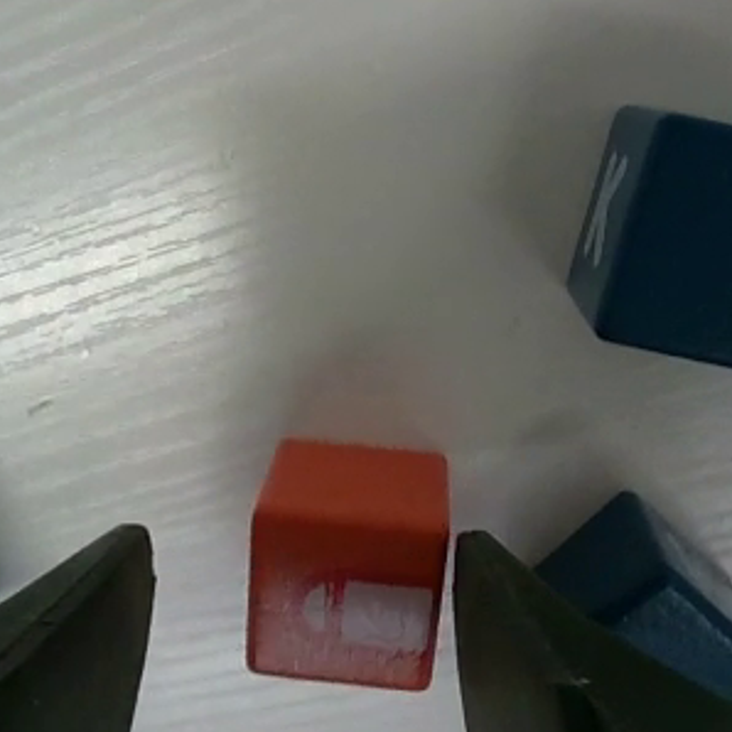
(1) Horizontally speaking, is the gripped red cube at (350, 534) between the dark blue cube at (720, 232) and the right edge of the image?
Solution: No
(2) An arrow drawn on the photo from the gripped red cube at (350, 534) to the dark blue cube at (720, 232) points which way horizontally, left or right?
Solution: Right
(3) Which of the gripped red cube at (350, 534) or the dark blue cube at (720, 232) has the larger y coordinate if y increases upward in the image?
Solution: The dark blue cube
